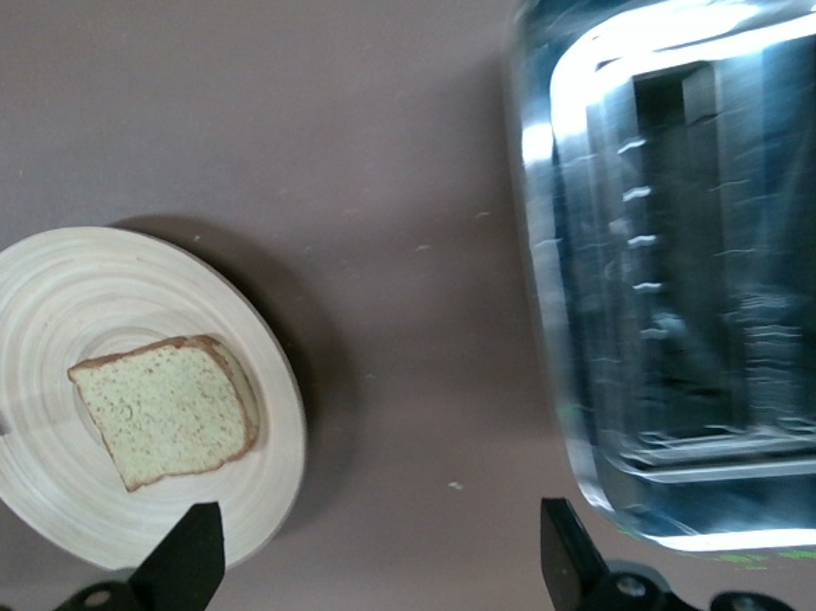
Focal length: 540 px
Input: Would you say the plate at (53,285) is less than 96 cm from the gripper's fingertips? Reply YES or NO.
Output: YES
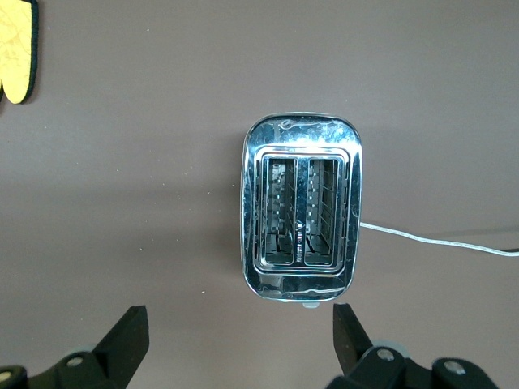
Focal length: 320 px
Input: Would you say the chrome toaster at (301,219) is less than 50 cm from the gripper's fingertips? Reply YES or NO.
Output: YES
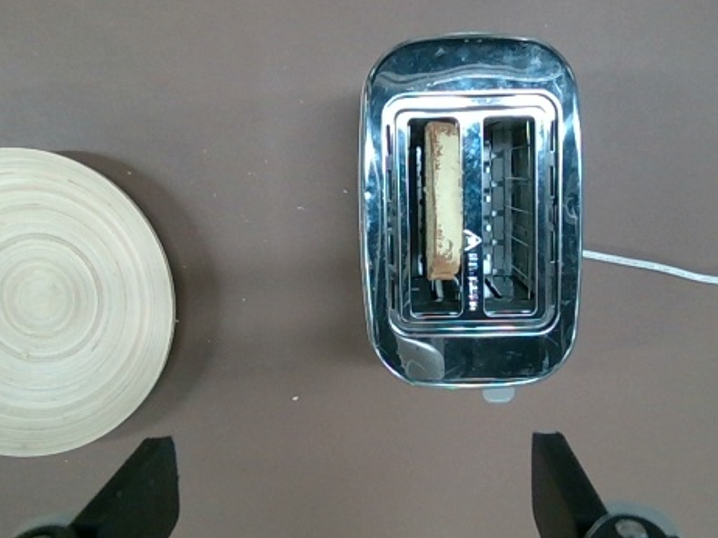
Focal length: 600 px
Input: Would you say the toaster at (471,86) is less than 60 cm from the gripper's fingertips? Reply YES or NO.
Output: YES
